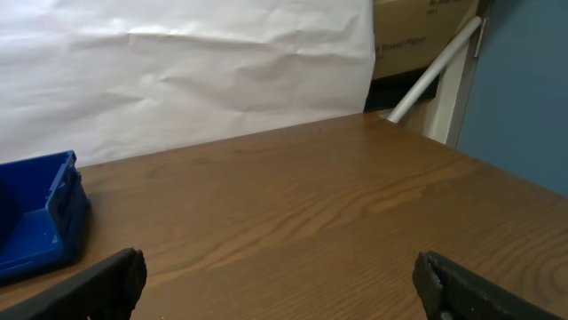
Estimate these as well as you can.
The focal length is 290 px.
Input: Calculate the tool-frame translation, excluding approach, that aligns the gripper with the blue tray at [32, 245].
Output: Left by 0.315 meters, down by 0.187 meters.
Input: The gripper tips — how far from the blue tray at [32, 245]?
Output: Approximately 0.412 meters.
